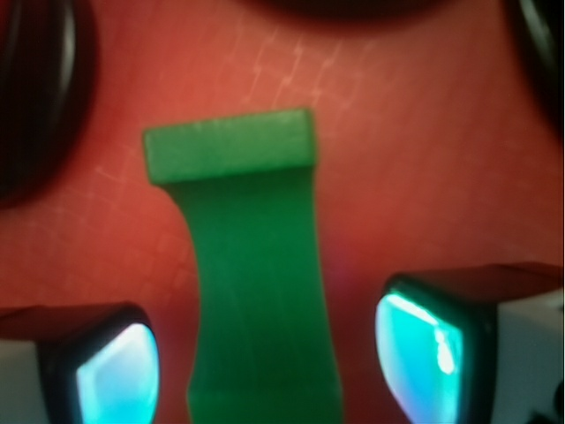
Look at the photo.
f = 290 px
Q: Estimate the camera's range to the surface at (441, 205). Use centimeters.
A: approximately 7.2 centimeters
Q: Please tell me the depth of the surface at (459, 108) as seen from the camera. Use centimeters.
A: approximately 6.9 centimeters
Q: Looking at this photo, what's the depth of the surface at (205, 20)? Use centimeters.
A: approximately 7.3 centimeters
